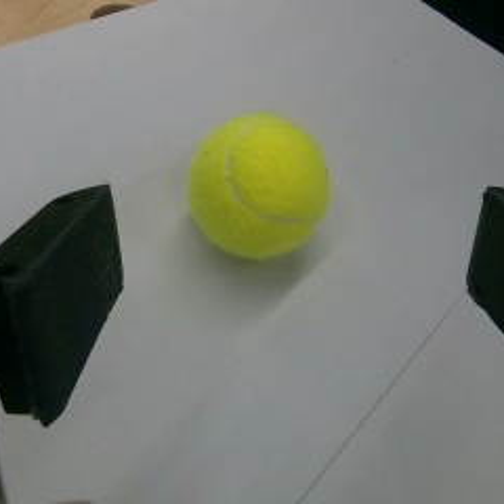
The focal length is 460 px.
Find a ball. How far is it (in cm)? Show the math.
Pixel: (259, 185)
Edge pixels: (258, 114), (258, 259)
Apparent span = 259 − 114 = 145 px
True span ≈ 6.4 cm
Distance from the camera = focal length × true span ÷ apparent span = 460 × 6.4 ÷ 145 = 20.3 cm
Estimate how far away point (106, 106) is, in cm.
27.3
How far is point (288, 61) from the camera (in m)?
0.337
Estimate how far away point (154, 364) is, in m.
0.193
